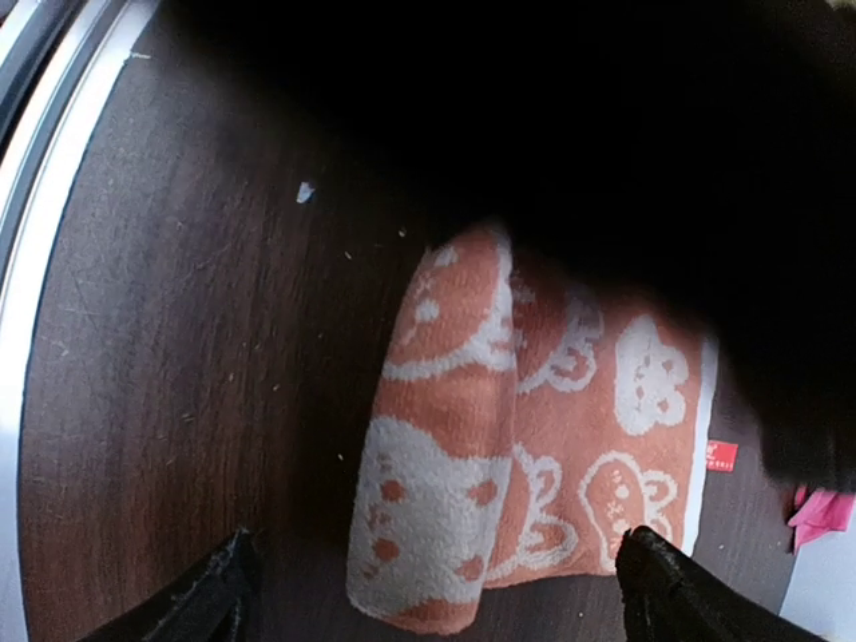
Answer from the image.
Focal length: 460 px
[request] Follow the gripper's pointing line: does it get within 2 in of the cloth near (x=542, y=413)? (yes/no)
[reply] Yes
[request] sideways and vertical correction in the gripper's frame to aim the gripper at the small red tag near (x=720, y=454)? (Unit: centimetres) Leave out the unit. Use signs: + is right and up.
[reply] [18.4, -9.3]
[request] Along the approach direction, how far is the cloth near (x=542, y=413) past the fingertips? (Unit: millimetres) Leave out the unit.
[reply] 53
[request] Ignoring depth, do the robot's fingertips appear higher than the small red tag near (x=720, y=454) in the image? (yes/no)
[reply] No
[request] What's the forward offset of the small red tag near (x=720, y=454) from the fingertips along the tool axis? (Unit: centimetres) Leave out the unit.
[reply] 12.8
